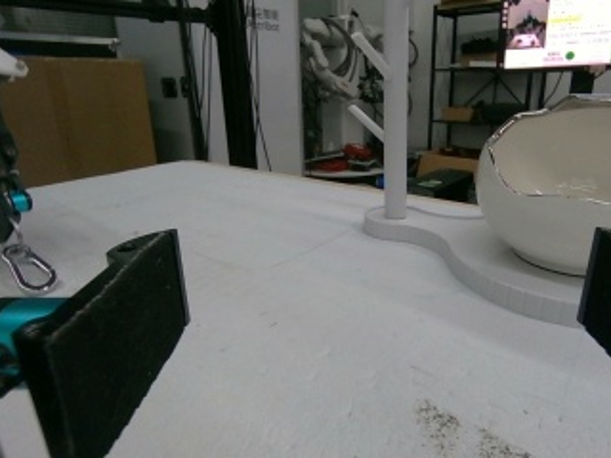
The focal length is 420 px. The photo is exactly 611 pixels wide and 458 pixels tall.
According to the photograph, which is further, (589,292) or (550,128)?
(550,128)

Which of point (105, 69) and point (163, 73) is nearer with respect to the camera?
point (105, 69)

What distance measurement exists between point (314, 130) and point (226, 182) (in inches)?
106.91

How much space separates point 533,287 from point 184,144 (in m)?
2.365

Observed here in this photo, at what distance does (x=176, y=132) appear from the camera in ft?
7.897

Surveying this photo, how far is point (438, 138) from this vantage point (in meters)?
3.295

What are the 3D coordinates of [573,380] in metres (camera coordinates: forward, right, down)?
(0.181, 0.124, 0.070)

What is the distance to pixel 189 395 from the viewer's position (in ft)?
0.634

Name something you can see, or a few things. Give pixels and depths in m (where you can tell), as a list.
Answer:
- clip (25, 268): 0.322 m
- bowl (594, 191)

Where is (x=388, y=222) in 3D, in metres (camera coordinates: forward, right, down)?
(0.361, 0.073, -0.006)

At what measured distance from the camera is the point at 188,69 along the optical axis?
1.921m

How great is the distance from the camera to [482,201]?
26.6 centimetres

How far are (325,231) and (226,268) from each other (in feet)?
0.341

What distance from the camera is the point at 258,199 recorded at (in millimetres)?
497

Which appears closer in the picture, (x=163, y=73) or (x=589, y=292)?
(x=589, y=292)

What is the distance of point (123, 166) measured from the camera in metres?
2.002

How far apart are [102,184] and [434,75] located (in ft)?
9.562

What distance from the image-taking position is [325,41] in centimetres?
286.4
